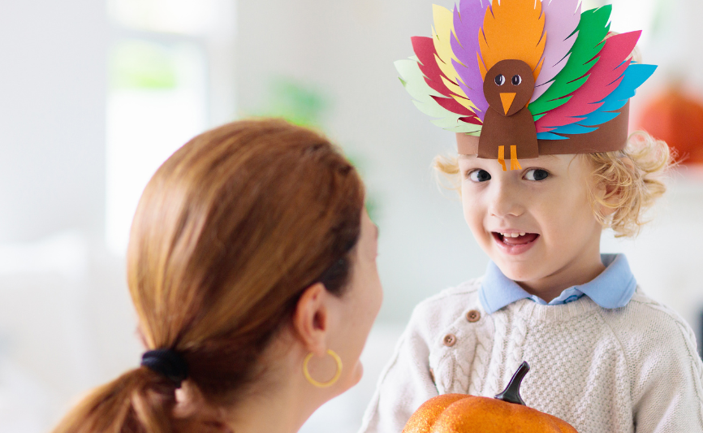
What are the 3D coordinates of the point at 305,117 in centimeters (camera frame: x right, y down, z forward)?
(-21, -45, 433)

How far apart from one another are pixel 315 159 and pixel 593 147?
366 mm

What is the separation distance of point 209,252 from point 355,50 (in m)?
4.19

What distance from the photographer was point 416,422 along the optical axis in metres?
1.01

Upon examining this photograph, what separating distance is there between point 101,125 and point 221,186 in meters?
3.53

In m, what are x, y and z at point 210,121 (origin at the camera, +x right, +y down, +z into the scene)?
(-0.71, -0.48, 4.86)

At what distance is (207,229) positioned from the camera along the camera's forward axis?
0.89 m

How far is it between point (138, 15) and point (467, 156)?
3682 millimetres

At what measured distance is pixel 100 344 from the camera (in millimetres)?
3611

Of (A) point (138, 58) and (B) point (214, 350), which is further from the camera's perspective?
(A) point (138, 58)

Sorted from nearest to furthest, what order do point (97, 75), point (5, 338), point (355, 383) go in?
point (355, 383), point (5, 338), point (97, 75)

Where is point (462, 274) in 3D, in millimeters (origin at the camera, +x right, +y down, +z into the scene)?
(559, 295, 4710)

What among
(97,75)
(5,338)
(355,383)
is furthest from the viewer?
(97,75)

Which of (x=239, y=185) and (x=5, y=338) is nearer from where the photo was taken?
(x=239, y=185)

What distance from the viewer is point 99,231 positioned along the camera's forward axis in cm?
427

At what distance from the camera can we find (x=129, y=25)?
4.52m

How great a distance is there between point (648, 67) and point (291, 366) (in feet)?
1.77

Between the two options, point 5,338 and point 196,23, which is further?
point 196,23

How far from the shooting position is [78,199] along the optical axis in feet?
13.8

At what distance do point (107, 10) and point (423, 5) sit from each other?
5.04 ft

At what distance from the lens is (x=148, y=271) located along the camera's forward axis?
3.07 ft

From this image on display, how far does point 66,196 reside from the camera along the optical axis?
4.18 metres

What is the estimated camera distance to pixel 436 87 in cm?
118
